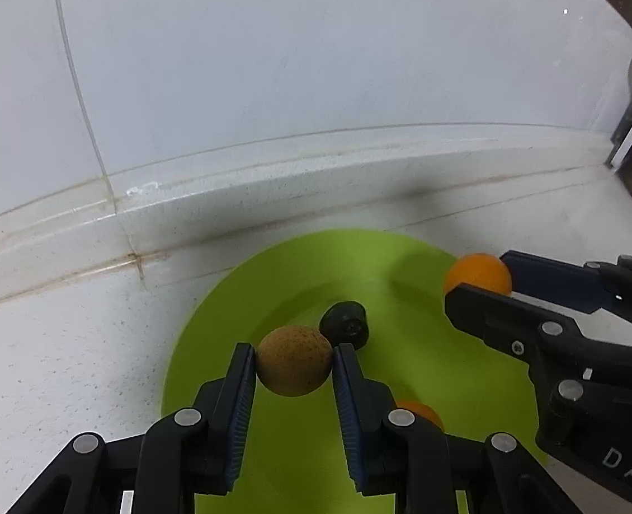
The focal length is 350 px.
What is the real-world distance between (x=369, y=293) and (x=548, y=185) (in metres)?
0.304

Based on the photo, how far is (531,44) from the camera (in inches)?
8.23

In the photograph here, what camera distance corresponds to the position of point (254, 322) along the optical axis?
0.181 metres

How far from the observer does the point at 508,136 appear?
0.950 ft

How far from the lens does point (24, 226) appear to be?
159 millimetres

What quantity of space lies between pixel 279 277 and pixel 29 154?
165 mm

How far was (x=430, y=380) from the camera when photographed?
0.180m

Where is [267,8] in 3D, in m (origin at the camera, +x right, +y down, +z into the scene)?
(-0.022, -0.124, 0.137)

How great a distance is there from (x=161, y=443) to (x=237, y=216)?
17.7 centimetres

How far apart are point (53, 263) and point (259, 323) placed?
0.482 feet

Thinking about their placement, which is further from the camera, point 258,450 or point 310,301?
point 310,301

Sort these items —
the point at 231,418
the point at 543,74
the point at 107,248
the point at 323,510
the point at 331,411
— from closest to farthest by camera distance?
1. the point at 231,418
2. the point at 323,510
3. the point at 331,411
4. the point at 107,248
5. the point at 543,74

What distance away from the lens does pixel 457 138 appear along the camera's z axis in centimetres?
26.5

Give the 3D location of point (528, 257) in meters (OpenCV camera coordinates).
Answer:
(0.094, 0.000, 0.131)

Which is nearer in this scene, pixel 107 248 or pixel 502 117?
pixel 107 248

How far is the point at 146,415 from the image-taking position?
0.152 meters

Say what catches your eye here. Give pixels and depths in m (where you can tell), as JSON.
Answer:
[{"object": "dark fruit", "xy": [345, 323], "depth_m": 0.173}, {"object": "round brown fruit", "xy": [294, 359], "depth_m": 0.103}, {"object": "green plate", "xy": [214, 333], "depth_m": 0.169}, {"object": "white tiled wall", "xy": [297, 82], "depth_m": 0.180}, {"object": "small orange fruit", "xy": [430, 412]}]

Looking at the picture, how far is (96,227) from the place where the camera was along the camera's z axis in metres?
0.180
